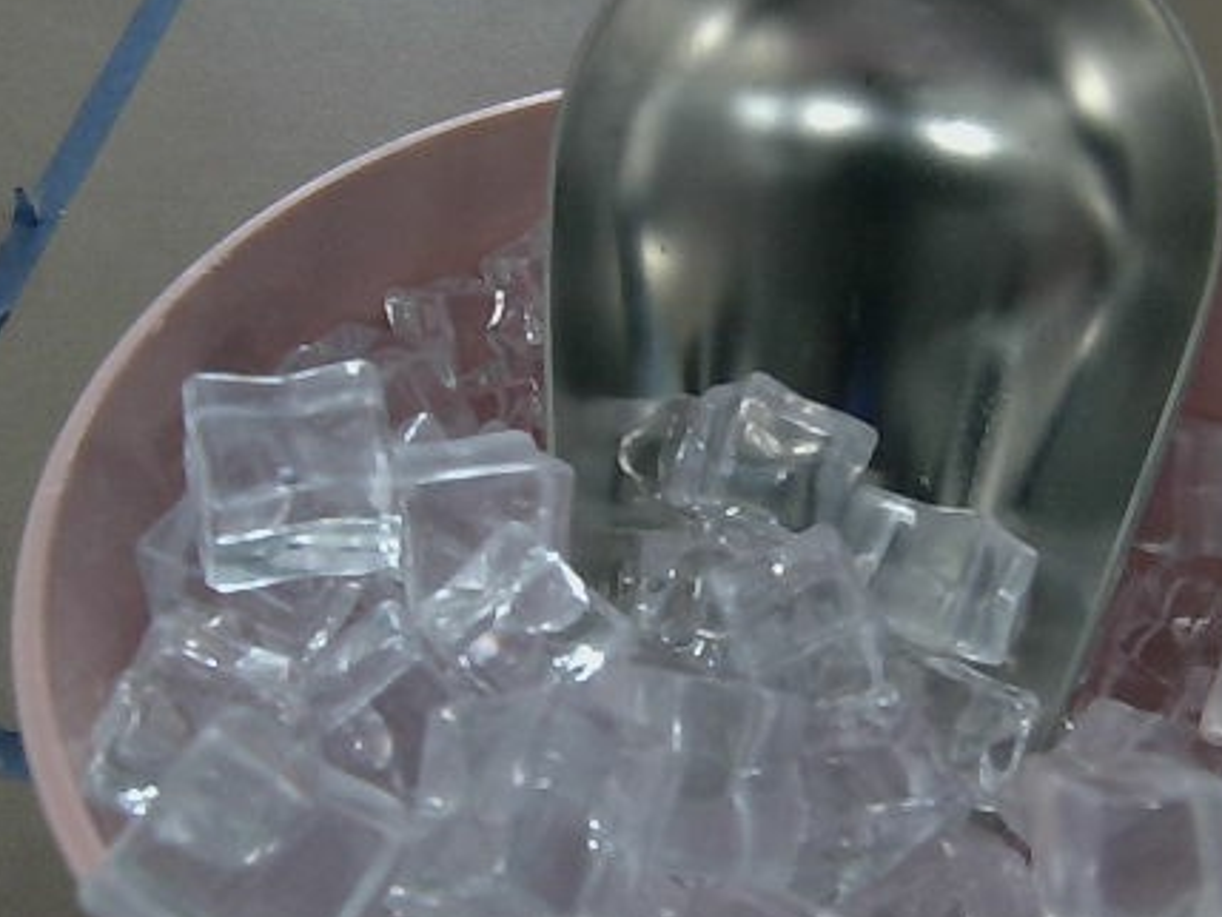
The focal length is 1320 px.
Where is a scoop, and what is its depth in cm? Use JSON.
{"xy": [887, 158], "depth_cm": 19.3}
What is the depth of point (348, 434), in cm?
18.3
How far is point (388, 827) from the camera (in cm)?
15.5
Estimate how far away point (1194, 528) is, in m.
0.235
